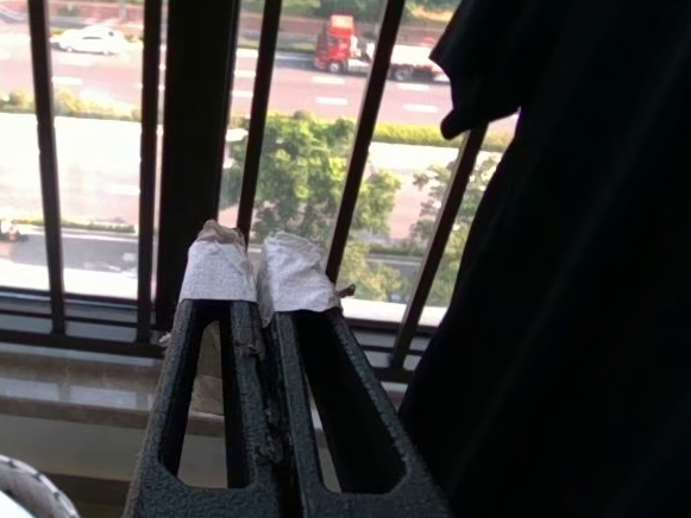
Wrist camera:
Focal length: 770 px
Question: Measure pixel (312, 225) to the black garment at (671, 327), straight line. Measure in inches.
Answer: About 25.0 in

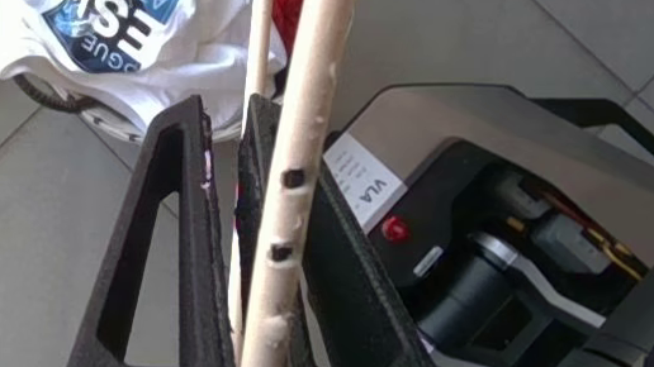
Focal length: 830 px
Question: Measure pixel (525, 220) to pixel (29, 224), straight line. Measure in inches.
Answer: About 26.4 in

